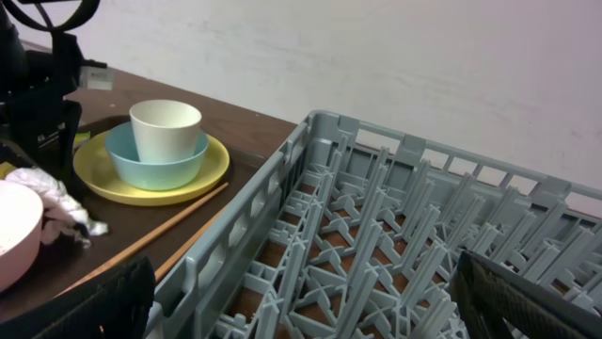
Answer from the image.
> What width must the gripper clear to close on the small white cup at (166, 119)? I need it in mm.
69 mm
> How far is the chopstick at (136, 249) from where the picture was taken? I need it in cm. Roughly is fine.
29 cm
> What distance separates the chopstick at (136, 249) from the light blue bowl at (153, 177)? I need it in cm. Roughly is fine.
9 cm
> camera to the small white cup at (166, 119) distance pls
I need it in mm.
369 mm
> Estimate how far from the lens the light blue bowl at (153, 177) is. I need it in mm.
345 mm
